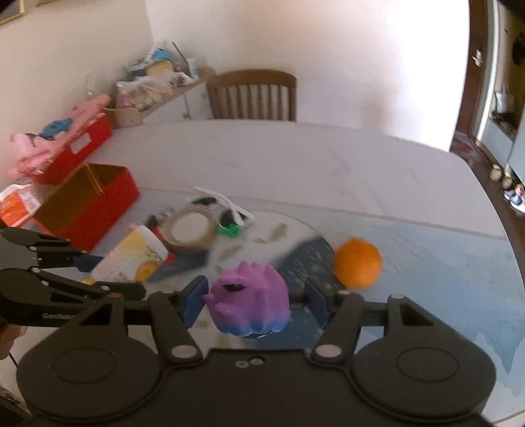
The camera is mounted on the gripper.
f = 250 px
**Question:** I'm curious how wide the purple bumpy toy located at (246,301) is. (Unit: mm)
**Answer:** About 42 mm.

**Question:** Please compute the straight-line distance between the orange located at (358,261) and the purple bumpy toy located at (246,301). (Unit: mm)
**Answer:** About 153 mm.

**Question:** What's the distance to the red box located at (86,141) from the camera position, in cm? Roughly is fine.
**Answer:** About 60 cm.

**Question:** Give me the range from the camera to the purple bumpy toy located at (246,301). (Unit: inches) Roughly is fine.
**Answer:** About 5 in.

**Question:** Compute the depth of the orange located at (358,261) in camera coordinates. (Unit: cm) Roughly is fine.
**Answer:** About 23 cm.

